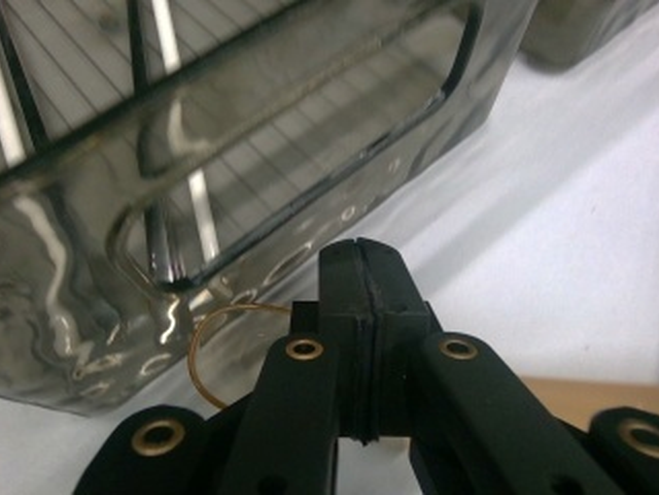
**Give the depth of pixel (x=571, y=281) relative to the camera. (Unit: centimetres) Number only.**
12.7

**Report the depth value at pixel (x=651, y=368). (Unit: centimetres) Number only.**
11.7

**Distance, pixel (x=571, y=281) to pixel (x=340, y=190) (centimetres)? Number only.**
7.2

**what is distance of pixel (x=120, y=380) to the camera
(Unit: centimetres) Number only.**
10.0

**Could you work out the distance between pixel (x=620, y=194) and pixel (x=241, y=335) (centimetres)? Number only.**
12.1

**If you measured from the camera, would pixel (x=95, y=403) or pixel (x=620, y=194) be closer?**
pixel (x=95, y=403)

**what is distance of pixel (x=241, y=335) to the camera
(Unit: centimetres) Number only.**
12.0

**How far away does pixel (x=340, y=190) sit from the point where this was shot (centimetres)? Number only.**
10.8

